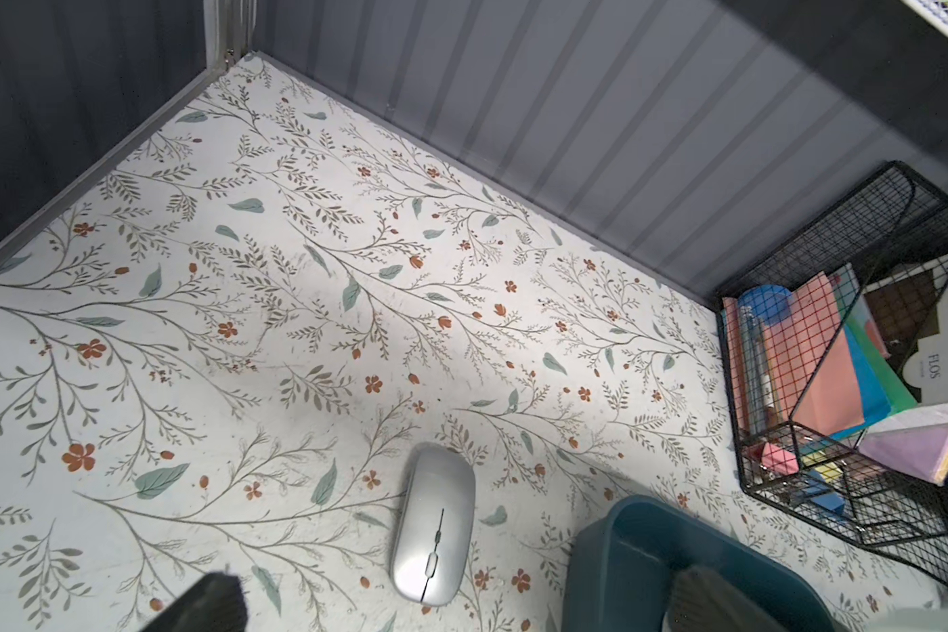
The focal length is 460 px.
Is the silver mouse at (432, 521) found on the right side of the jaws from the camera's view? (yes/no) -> no
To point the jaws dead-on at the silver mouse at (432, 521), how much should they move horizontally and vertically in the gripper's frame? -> 14 mm left, 185 mm down
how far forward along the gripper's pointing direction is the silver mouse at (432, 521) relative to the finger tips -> approximately 185 mm
